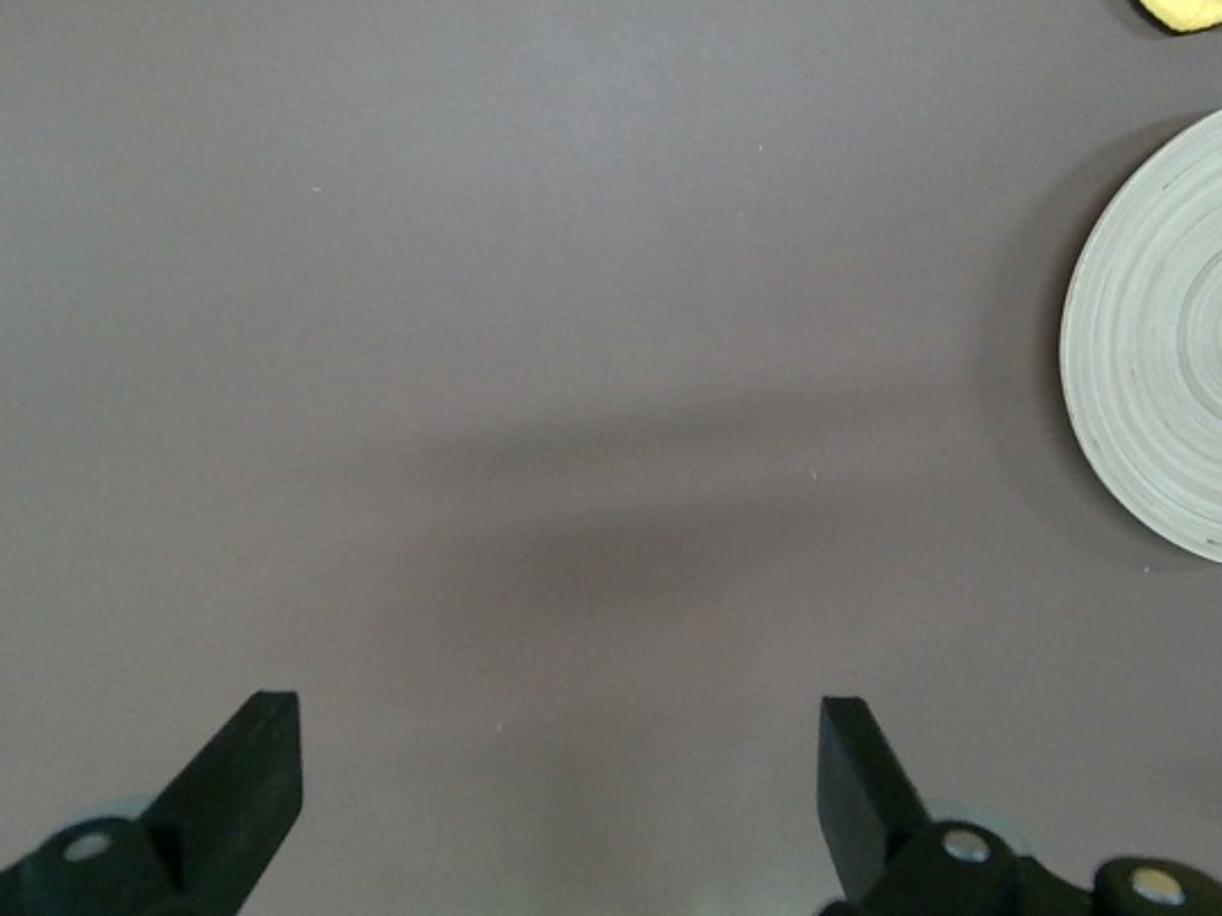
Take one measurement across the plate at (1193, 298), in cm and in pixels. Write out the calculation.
Real size ≈ 26.2 cm
Edges: (1199, 123), (1199, 552)
Size in the image = 552 - 123 = 429 px
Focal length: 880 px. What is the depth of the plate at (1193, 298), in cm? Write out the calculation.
Distance from the camera = focal length × real size / size in the image = 880 × 26.2 / 429 = 53.7 cm
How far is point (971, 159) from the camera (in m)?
0.54
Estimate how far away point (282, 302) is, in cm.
56.1
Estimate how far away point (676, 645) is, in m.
0.59
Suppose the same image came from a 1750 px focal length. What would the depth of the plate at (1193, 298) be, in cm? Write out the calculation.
Distance from the camera = focal length × real size / size in the image = 1750 × 26.2 / 429 = 106.9 cm
